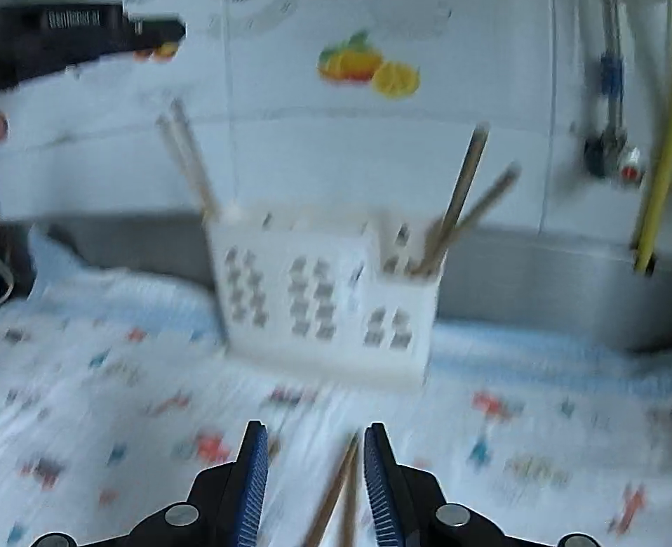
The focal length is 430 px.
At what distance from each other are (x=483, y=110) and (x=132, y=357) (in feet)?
1.419

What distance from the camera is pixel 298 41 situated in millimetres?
396

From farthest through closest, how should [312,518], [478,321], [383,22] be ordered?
[478,321] > [383,22] > [312,518]

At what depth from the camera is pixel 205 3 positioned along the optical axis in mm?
392

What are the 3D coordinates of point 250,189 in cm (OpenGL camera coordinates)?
(-9.5, 9.5, -47.4)

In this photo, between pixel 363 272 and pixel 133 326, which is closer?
pixel 363 272

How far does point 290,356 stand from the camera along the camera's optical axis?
0.376 meters

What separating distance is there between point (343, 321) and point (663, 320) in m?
0.369

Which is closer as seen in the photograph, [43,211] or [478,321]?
[478,321]

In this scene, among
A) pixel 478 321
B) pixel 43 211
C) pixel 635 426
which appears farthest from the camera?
pixel 43 211

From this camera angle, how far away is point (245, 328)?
15.17 inches

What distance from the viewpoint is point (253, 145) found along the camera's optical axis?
452 mm

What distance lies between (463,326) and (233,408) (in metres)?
0.248

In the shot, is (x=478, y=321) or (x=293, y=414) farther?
(x=478, y=321)

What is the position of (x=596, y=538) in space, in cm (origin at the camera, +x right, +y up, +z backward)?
(17.9, -16.8, -20.9)

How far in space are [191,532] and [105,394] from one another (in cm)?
34.7

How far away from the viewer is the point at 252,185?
0.471m

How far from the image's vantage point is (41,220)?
553 mm

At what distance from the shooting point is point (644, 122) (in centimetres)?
33.8

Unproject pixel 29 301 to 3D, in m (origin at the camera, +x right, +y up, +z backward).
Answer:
(-0.460, -0.029, -0.533)

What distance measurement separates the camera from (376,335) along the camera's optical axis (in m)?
0.345

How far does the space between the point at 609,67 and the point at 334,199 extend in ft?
1.038

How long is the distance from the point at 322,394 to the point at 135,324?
10.08 inches
